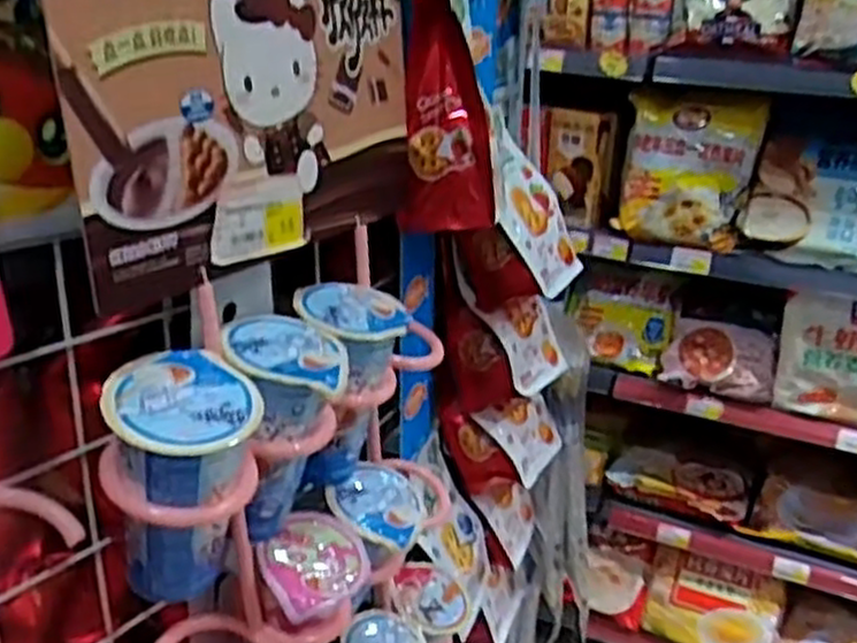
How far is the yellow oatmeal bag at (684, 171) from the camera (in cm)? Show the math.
Edges: (707, 93), (688, 246)
Real size ≈ 30.4 cm
Size in pixels = √((707 - 688)² + (246 - 93)²) = 154 px
Focal length ≈ 850 px
Distance = focal length · real size / size in pixels = 850 · 30.4 / 154 = 167.8 cm
